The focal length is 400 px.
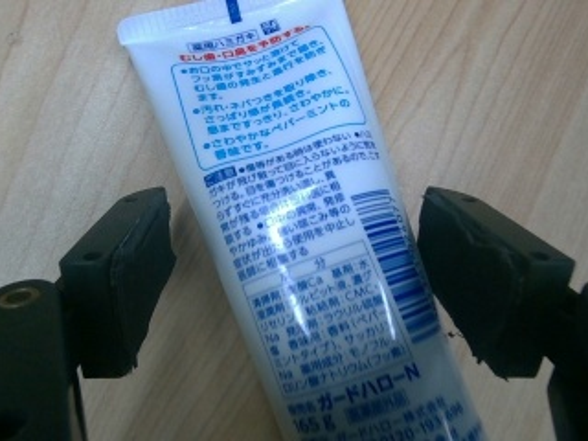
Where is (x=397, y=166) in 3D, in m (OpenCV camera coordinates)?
(0.029, -0.015, 0.116)

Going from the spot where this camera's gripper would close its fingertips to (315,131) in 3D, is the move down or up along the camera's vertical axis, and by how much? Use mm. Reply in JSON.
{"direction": "up", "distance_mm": 27}

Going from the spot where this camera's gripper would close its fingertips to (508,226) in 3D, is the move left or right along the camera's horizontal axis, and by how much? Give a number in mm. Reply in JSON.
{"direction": "right", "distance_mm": 38}

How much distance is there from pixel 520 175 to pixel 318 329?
83 millimetres

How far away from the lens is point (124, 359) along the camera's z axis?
0.066m

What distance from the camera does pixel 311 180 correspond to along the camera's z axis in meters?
0.086

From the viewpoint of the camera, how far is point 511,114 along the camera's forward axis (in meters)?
0.123

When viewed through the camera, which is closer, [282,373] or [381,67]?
[282,373]

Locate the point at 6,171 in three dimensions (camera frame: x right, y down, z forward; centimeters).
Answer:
(-7.6, -1.3, 9.9)

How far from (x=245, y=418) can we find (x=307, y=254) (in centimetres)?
5.2

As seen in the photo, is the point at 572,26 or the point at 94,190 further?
the point at 572,26

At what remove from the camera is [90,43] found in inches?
4.16

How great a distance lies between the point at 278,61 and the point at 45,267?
0.263ft

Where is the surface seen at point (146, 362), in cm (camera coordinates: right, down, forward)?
(-3.8, 3.7, 10.0)

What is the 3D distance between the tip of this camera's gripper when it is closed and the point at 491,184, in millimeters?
58

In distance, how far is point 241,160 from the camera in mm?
88

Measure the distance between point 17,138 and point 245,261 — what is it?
0.239 ft

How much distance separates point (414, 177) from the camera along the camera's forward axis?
0.382 ft

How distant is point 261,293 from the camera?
0.268 feet

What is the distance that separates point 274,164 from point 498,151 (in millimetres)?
73

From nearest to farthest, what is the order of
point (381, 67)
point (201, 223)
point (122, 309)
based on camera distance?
point (122, 309) → point (201, 223) → point (381, 67)

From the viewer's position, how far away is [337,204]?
8.4 cm

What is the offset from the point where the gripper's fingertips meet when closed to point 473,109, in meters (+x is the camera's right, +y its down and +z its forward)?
(0.051, -0.039, 0.008)

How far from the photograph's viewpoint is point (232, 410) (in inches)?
4.04

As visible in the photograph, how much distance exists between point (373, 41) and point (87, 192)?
9.2 centimetres

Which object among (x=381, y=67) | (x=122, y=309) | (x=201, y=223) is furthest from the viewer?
(x=381, y=67)

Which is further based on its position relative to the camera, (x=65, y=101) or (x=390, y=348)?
(x=65, y=101)
